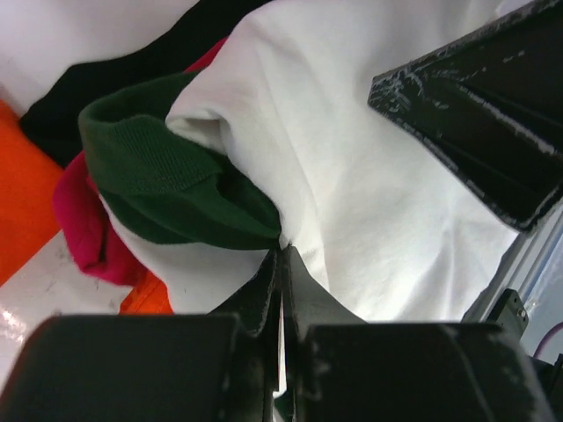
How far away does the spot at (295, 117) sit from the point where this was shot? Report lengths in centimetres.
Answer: 14.3
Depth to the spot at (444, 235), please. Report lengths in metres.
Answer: 0.197
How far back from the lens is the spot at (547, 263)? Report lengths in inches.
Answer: 19.2
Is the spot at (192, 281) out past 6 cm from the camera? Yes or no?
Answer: Yes
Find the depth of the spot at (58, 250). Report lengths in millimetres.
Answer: 184
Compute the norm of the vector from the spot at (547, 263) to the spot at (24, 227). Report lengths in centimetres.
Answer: 60.0
